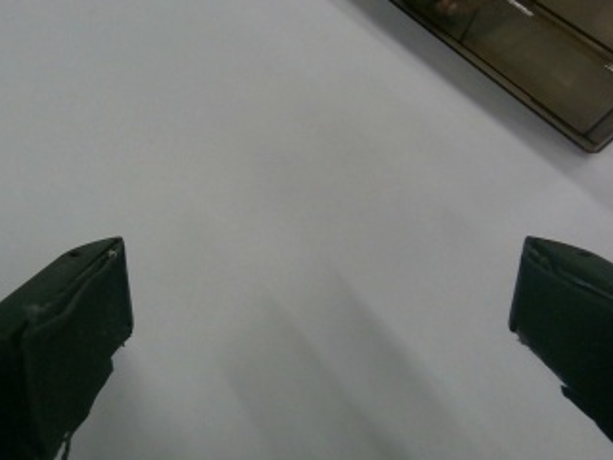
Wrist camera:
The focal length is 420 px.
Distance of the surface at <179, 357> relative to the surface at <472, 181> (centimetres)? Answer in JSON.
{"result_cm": 13.2}

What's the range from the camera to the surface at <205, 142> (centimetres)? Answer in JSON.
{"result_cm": 16.7}

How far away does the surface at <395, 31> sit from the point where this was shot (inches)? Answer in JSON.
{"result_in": 8.5}

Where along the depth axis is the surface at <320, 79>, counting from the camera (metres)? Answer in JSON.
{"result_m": 0.192}

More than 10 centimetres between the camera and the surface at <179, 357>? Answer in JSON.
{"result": true}

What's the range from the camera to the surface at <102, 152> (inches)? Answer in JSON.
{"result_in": 6.3}

